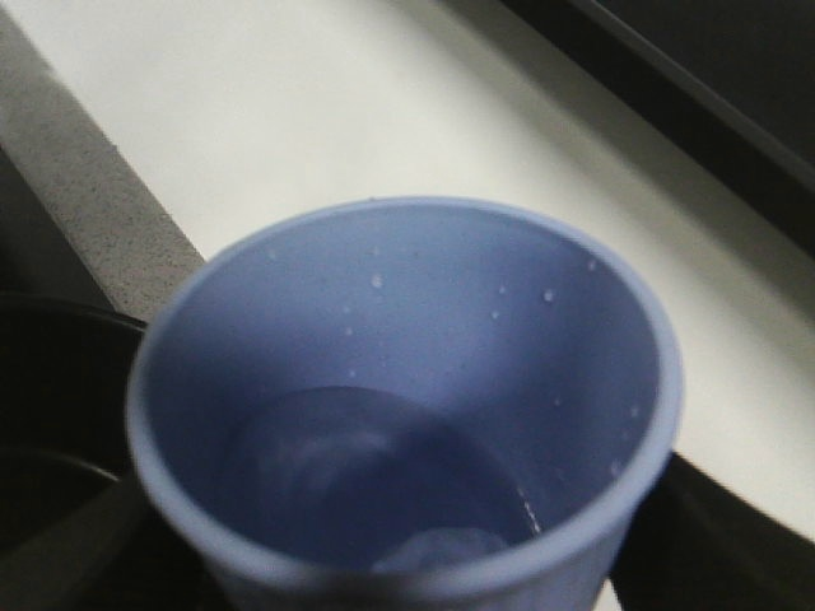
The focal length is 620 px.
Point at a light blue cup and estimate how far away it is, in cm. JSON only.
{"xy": [409, 318], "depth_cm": 13.3}
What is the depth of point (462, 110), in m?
0.377
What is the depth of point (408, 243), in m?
0.125
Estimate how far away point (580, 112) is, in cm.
34.2
